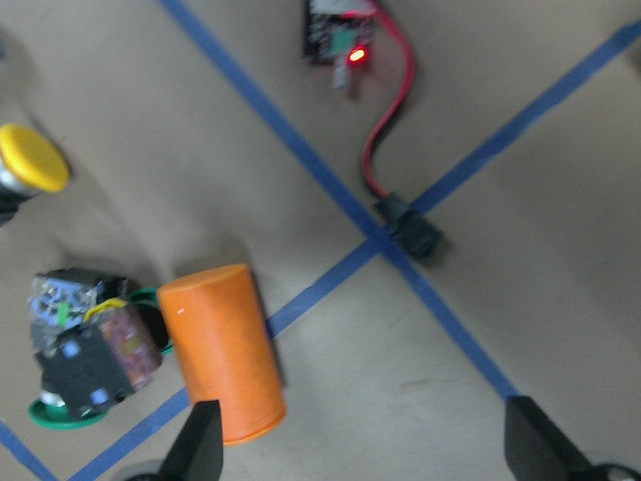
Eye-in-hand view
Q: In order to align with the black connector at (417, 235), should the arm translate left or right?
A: right
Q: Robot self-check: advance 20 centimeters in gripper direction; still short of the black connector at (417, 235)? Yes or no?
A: No
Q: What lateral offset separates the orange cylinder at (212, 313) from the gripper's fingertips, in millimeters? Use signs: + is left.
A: 65
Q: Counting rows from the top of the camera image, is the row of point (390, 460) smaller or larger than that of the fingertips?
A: Larger
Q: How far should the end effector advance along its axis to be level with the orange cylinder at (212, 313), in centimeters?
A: 6.3
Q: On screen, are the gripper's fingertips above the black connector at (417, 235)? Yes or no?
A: No
